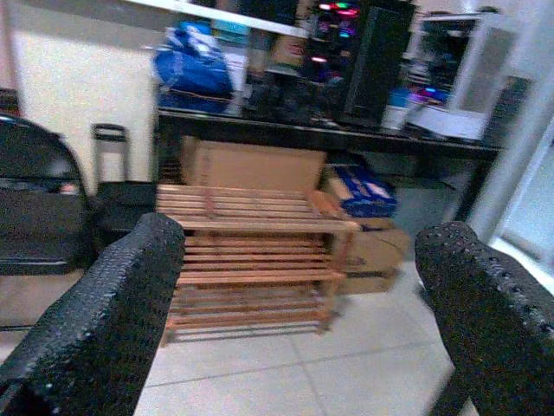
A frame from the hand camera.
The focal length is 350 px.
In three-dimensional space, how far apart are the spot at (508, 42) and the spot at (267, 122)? 85.6 cm.
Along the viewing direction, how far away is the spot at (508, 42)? 116.7 cm.
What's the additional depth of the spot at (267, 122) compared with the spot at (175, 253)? 99.3 cm.
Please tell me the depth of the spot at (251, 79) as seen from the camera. 114.3 cm.
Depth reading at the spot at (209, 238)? 115.4 cm.
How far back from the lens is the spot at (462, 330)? 7.9 cm.
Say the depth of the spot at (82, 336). 5.6 cm.
